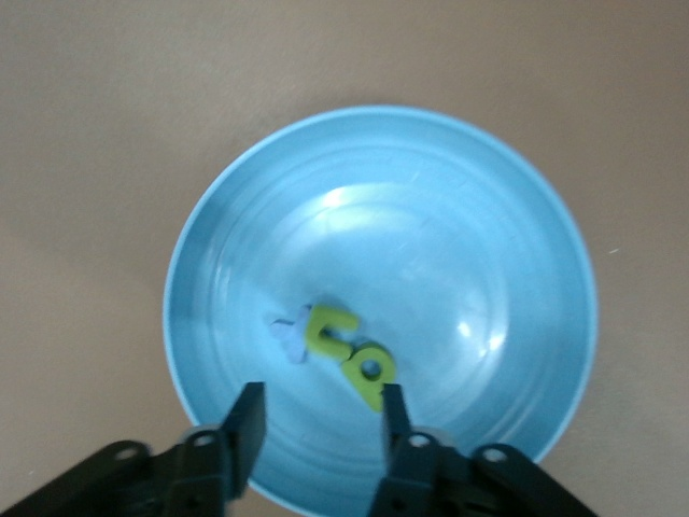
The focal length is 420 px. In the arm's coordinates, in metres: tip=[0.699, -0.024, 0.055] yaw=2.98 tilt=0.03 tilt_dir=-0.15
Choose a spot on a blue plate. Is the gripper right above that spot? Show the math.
Blue plate: at (395, 215)
Spot straight below the gripper: (330, 375)
Offset right in the image ≈ 0.034 m
Offset up in the image ≈ 0.082 m
Image right, in the arm's axes = (cos(yaw), sin(yaw)) = (cos(2.98), sin(2.98)) = (-0.987, 0.161)
Image up, in the arm's axes = (-sin(yaw), cos(yaw)) = (-0.161, -0.987)
Move = offset right * image right + offset up * image up = 0.034 * (-0.987, 0.161) + 0.082 * (-0.161, -0.987) = (-0.047, -0.075) m
Goal = tip + move = (0.699, -0.024) + (-0.047, -0.075) = (0.652, -0.099) m
Length of the move = sqrt((-0.047)^2 + (-0.075)^2) = 0.089 m
Lined up (within 0.02 m)? 0.089 >= 0.02, so no
